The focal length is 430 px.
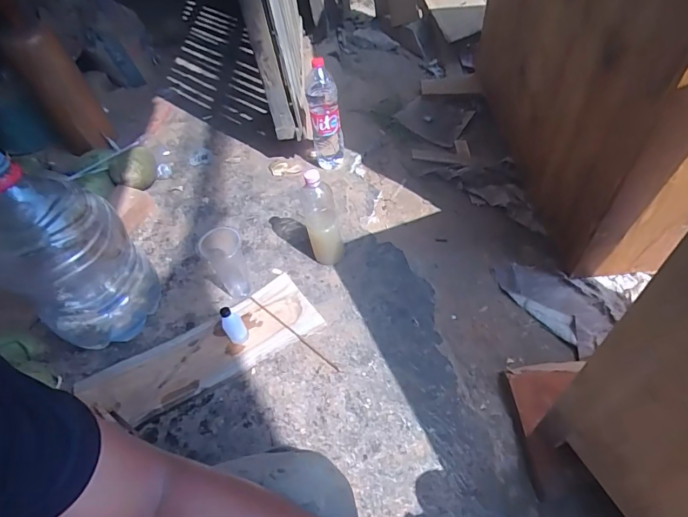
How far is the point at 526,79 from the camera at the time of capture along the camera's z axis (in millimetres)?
1257

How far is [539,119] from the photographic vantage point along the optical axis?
118.9cm

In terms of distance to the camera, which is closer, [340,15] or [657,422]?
[657,422]

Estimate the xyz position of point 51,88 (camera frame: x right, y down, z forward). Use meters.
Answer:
(-0.949, -0.551, 1.398)

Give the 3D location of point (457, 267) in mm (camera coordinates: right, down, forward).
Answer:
(291, 24, 1101)

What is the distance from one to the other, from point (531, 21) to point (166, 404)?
1344mm

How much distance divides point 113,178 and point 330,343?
0.839m

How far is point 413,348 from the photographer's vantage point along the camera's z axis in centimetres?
90.6

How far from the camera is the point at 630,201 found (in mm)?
874

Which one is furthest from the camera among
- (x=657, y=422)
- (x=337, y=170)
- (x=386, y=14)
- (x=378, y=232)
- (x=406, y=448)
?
(x=386, y=14)

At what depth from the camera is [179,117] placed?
1589 mm

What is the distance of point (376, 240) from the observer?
1.105 meters

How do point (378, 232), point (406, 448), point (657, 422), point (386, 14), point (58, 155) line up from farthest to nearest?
1. point (386, 14)
2. point (58, 155)
3. point (378, 232)
4. point (406, 448)
5. point (657, 422)

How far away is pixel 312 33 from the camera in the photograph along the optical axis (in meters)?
1.836

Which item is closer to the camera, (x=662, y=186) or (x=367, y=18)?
(x=662, y=186)

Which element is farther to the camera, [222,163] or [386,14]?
[386,14]

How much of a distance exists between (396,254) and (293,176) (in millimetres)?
418

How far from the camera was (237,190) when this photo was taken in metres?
1.290

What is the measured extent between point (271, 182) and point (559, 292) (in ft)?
2.759

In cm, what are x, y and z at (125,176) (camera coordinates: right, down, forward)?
(-63.8, -23.9, 125.9)

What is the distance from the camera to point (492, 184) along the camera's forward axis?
1.278 meters

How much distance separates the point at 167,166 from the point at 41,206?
0.646 meters

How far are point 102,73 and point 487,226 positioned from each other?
165.3cm
